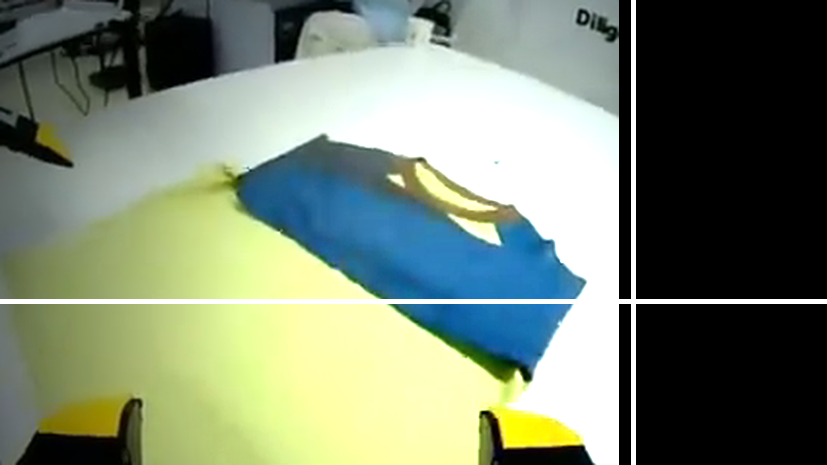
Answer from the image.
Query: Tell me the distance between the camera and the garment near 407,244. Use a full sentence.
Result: The garment near 407,244 sits 0.346m from the camera.
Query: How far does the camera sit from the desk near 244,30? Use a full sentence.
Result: From the viewpoint of this photo, the desk near 244,30 is 2.136m away.
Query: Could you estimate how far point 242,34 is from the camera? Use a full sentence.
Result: The range from the camera to point 242,34 is 2.169m.
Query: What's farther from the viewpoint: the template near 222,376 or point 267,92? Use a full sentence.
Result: When the template near 222,376 and point 267,92 are compared by camera distance, the farther is point 267,92.
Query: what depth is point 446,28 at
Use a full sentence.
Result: The depth of point 446,28 is 1.847m.
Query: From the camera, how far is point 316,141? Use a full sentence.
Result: The distance between the lens and point 316,141 is 0.484m.
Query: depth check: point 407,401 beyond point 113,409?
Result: Yes
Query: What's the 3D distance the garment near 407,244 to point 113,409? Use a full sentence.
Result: As the crow flies, the garment near 407,244 to point 113,409 is 0.289m.
